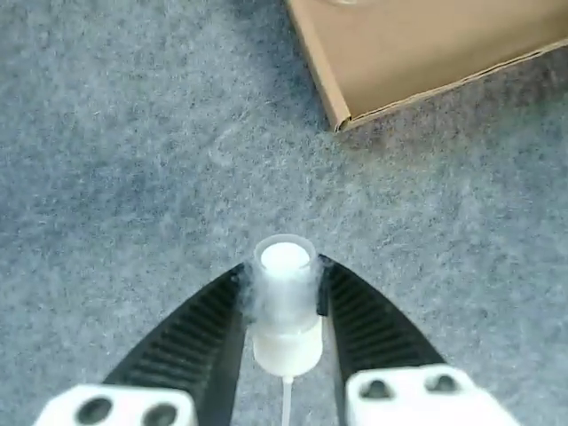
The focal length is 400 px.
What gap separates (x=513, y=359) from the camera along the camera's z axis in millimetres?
205

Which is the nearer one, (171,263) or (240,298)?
(240,298)

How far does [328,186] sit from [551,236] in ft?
0.367

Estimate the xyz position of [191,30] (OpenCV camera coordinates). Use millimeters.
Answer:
(-46, -90, 200)

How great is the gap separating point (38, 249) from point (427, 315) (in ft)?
0.690

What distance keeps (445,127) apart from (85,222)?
192 millimetres

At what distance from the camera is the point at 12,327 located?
0.742ft

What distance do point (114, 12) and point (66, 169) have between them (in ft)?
0.276

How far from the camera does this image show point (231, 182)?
0.208 m

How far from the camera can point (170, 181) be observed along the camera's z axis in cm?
21.0

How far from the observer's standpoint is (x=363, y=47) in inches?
7.63

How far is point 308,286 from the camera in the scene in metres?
0.122

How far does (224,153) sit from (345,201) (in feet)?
0.220

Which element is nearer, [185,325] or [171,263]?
[185,325]

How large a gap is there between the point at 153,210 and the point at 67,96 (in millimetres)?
74

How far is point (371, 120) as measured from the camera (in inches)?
7.57

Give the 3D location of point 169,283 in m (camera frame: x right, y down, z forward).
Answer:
(-0.062, 0.038, 0.216)

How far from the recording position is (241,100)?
0.664 ft

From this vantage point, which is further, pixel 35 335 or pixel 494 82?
pixel 35 335

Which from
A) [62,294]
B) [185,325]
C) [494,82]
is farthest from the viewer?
[62,294]

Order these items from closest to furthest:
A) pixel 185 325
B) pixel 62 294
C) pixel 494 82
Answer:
pixel 185 325 < pixel 494 82 < pixel 62 294

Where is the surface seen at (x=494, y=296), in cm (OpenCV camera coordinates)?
(10.6, 4.2, 20.3)

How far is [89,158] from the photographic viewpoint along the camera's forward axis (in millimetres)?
212
